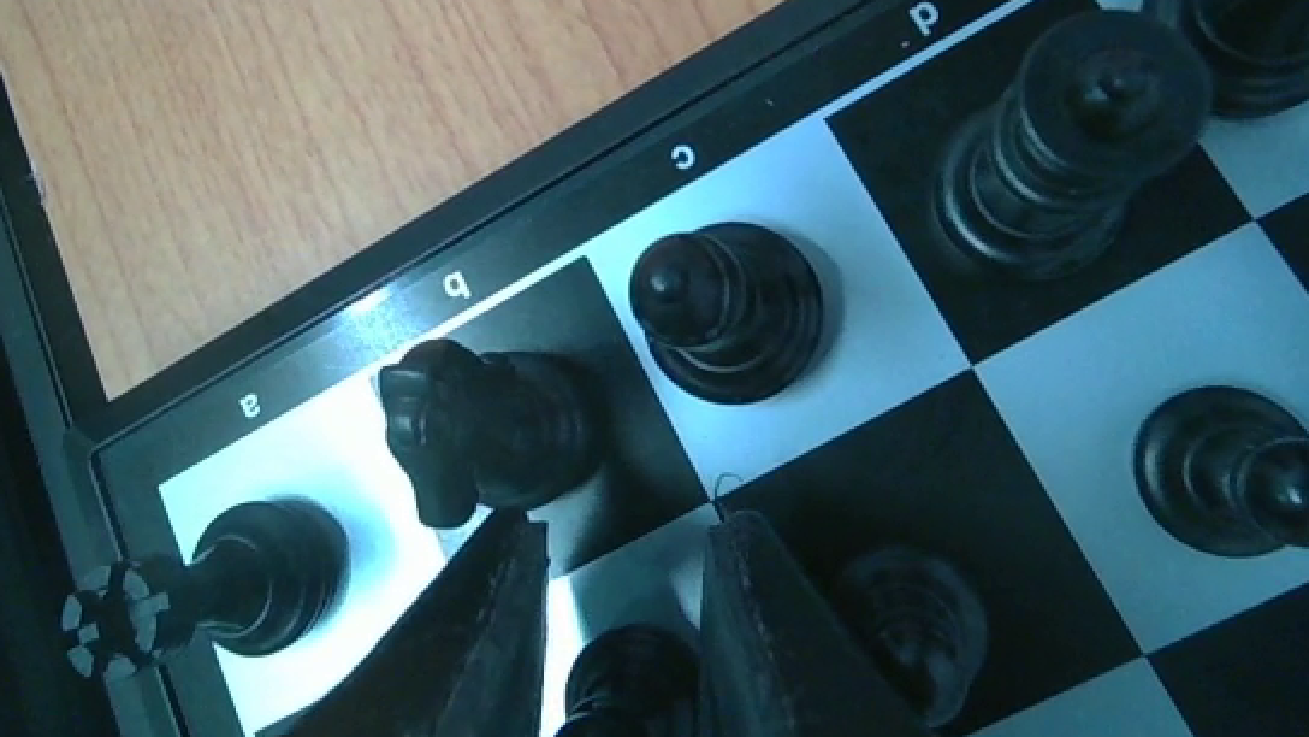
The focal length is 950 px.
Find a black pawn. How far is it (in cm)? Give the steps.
Pixel: (1233, 475)
Opposite edges: (1251, 393), (1251, 555)
Span in the image = 555 − 393 = 162 px
Actual span ≈ 1.4 cm
Depth = focal length × actual span ÷ span in the image = 950 × 1.4 ÷ 162 = 8.2 cm
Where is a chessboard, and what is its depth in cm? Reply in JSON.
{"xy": [961, 420], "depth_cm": 9.8}
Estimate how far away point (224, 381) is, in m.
0.12
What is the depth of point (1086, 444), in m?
0.10
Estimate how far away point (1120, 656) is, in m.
0.09
